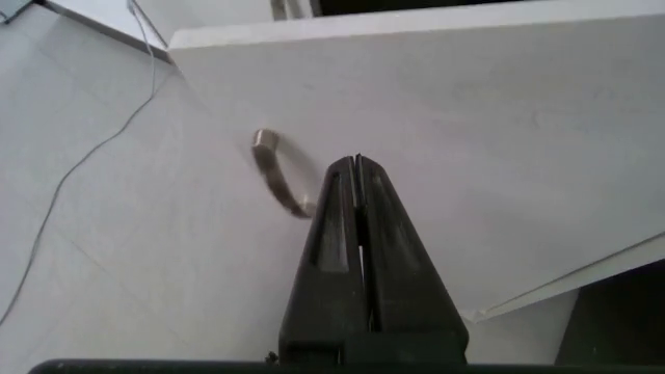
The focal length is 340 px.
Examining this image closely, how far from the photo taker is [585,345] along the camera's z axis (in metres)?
0.68

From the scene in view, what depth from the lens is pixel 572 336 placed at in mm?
736

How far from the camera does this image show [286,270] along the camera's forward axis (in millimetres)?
868

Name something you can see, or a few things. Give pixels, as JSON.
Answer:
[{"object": "door handle", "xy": [277, 175]}]

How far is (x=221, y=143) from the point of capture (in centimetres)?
106.3

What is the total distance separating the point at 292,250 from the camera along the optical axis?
2.908ft
